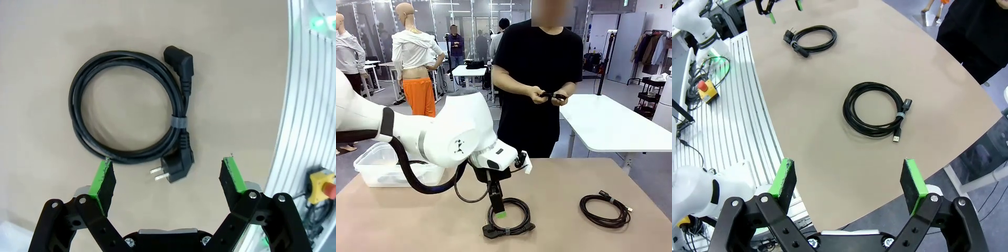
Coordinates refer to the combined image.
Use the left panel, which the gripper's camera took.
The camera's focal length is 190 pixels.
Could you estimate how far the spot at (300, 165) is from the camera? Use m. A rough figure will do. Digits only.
0.41
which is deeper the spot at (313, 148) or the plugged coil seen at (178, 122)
spot at (313, 148)
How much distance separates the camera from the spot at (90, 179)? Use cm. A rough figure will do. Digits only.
27
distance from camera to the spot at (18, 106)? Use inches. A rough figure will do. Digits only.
10
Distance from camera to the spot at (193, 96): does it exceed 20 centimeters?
Yes
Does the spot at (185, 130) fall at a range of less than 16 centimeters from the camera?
No
